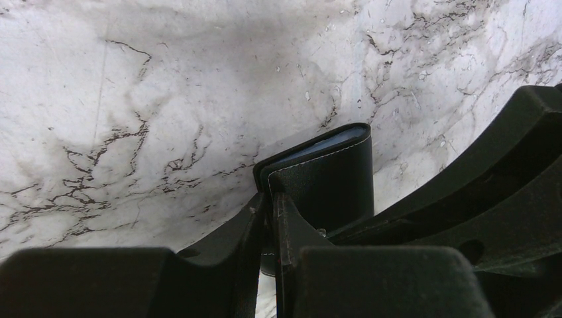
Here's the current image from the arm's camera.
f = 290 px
Tell me the distance between the camera and pixel (70, 79).
[A] 6.9cm [B] 4.8cm [C] 10.1cm [D] 3.3cm
Answer: [C] 10.1cm
Estimate depth: pixel (470, 126).
[A] 26.0cm [B] 40.3cm
Answer: [A] 26.0cm
What's the distance to pixel (451, 68) from the camera position?
[A] 5.0cm [B] 21.5cm [C] 44.6cm [D] 10.4cm
Answer: [B] 21.5cm
